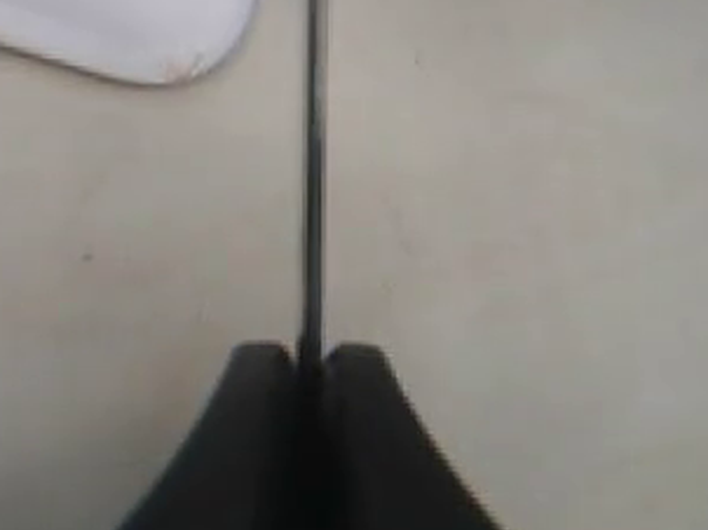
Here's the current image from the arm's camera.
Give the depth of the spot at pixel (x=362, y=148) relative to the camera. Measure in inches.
11.0 in from the camera.

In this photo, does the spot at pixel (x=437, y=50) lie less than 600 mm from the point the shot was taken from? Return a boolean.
True

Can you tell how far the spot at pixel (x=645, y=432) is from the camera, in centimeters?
The camera is 37.8 cm from the spot at pixel (x=645, y=432).

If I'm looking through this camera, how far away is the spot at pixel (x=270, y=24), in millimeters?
That's 258 mm.

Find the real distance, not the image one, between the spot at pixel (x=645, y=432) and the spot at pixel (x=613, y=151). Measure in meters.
0.089 m or so.

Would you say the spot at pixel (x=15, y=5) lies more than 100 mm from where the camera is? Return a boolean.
True

